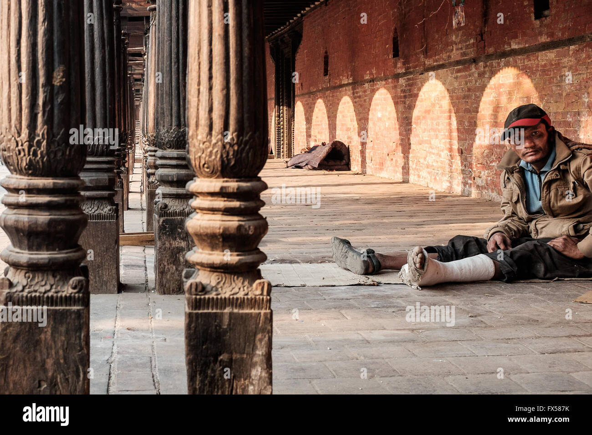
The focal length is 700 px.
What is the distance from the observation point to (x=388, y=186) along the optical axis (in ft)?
42.7

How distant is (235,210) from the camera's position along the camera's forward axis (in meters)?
2.23

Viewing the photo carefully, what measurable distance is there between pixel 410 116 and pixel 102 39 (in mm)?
9592

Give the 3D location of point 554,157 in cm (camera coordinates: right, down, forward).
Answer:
(167, -39, 452)

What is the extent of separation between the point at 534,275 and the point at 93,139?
10.2 feet

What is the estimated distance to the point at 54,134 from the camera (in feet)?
7.45

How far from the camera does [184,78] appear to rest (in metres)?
4.41

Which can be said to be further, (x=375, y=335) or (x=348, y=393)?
(x=375, y=335)

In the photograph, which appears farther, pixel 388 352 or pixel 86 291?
pixel 388 352

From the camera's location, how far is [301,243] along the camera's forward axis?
6531 mm

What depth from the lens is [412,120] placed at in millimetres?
13492

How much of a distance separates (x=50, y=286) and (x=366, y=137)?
14.4m

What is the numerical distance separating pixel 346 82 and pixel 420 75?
4.69m

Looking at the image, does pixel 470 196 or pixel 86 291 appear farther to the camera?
pixel 470 196

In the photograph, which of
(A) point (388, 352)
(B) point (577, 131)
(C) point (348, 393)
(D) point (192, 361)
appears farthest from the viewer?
(B) point (577, 131)

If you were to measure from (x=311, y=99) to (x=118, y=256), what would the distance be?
1718 centimetres

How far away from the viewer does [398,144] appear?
14273 millimetres

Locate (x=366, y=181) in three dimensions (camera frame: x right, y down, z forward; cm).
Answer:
(145, -73, 1432)

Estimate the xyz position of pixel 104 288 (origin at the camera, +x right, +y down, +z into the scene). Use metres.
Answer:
(-1.20, 0.44, 4.36)

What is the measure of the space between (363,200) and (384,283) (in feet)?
19.8

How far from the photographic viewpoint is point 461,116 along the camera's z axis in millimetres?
11297

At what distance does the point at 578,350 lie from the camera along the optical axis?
3223 millimetres

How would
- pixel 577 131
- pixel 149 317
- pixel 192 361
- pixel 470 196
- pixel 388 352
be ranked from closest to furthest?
pixel 192 361 → pixel 388 352 → pixel 149 317 → pixel 577 131 → pixel 470 196
